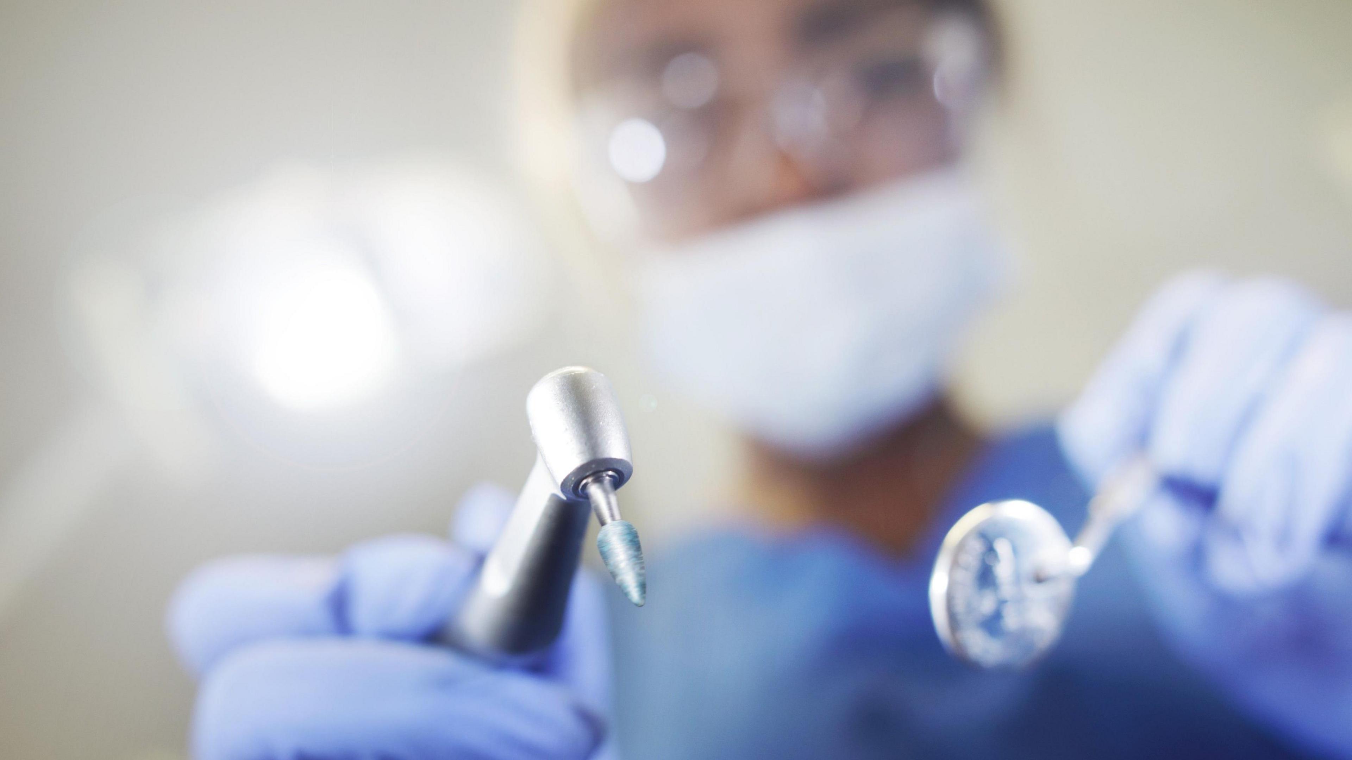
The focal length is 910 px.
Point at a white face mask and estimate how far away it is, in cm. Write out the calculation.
Position in the image: (822, 311)
Endpoints: (655, 365), (1001, 252)
Apparent span = √((1001 - 655)² + (365 - 252)²) = 364 px
Physical span ≈ 11.2 cm
Distance = focal length · physical span / apparent span = 910 · 11.2 / 364 = 28.0 cm
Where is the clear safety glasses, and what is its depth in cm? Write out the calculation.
Position in the image: (791, 111)
Endpoints: (588, 148), (982, 75)
Apparent span = √((982 - 588)² + (148 - 75)²) = 401 px
Physical span ≈ 12.6 cm
Distance = focal length · physical span / apparent span = 910 · 12.6 / 401 = 28.6 cm
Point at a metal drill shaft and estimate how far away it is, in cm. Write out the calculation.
Position in the image: (617, 538)
Endpoints: (594, 475), (641, 606)
Apparent span = √((641 - 594)² + (606 - 475)²) = 139 px
Physical span ≈ 1.9 cm
Distance = focal length · physical span / apparent span = 910 · 1.9 / 139 = 12.4 cm
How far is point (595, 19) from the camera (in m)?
0.275
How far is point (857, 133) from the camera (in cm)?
29.0
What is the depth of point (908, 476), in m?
0.296
